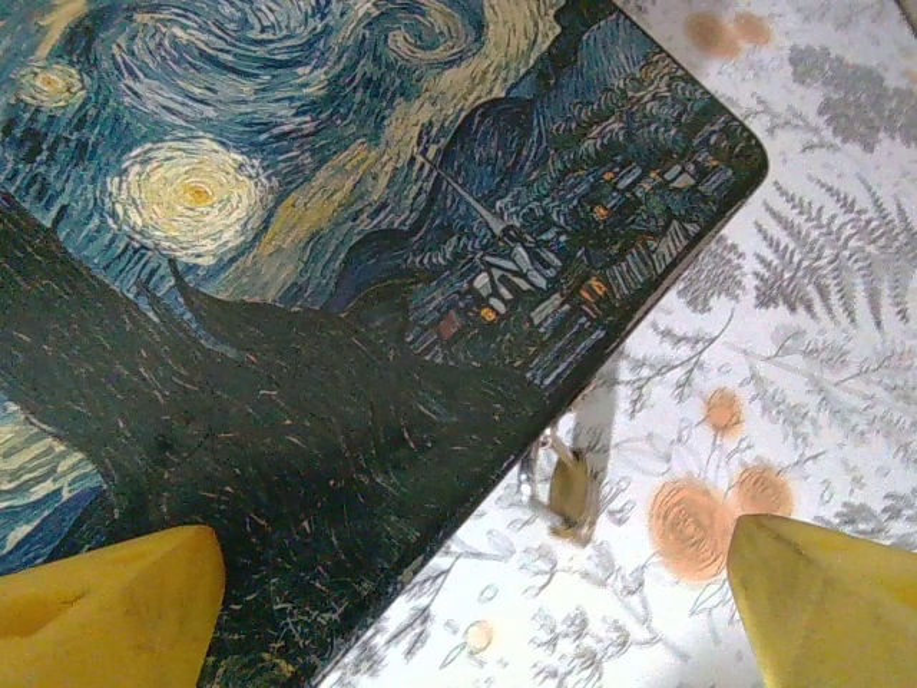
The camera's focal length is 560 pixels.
What three-part shift, in the hand's frame, reaches the edge-cropped blue painted-print box at (287, 215)?
A. right by 4.2 centimeters; down by 4.3 centimeters; forward by 5.7 centimeters
B. left by 4.2 centimeters; down by 4.3 centimeters; forward by 5.7 centimeters
C. left by 4.2 centimeters; up by 4.3 centimeters; forward by 5.7 centimeters
D. right by 4.2 centimeters; up by 4.3 centimeters; forward by 5.7 centimeters
C
